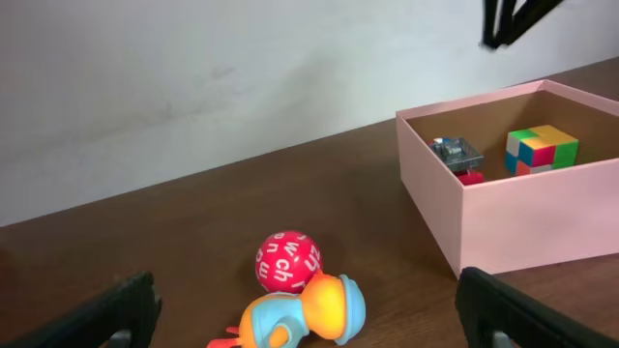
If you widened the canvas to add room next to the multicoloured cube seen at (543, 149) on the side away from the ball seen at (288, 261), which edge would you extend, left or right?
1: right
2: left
1
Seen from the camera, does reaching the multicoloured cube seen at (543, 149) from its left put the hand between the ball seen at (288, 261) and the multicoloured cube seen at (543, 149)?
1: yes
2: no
1
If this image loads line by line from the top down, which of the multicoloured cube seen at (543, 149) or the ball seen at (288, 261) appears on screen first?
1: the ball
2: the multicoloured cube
2
